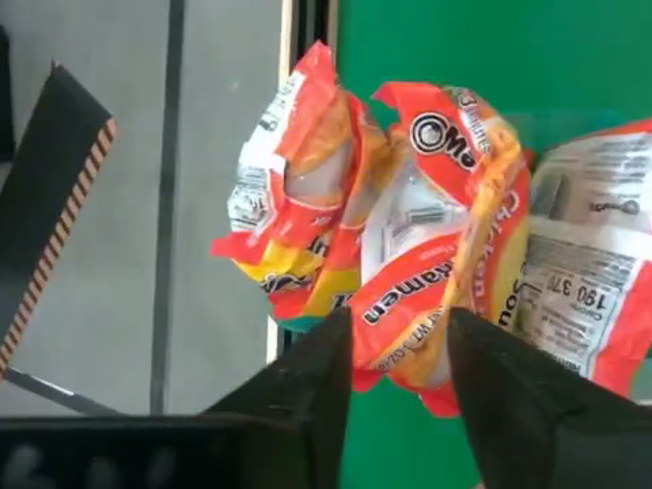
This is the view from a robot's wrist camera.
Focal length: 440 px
In this picture, how far from the camera is point (x=82, y=342)? Round it. approximately 187 cm
Estimate the real-world distance between point (x=428, y=106) and point (x=323, y=261). Round it. approximately 9 cm
What is the distance between the camera and point (x=404, y=94)? Round it. approximately 15 cm
Find the depth of point (x=198, y=158). Round it. approximately 152 cm
